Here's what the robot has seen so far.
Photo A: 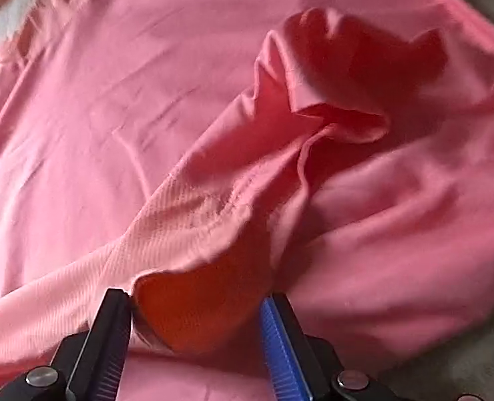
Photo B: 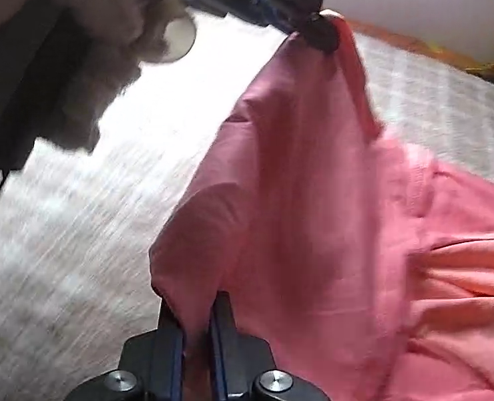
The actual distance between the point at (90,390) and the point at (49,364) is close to 4.3 inches.
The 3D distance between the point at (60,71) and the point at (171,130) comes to 5.4 inches.
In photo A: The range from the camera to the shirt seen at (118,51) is 8.8 inches.
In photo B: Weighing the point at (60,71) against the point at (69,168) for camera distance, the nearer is the point at (60,71).
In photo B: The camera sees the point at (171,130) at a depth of 10.8 inches.
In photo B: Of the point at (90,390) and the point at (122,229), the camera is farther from the point at (122,229).
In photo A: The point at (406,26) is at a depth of 6.5 inches.
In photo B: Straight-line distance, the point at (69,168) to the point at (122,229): 2.5 inches.
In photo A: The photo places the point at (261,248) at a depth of 5.5 inches.
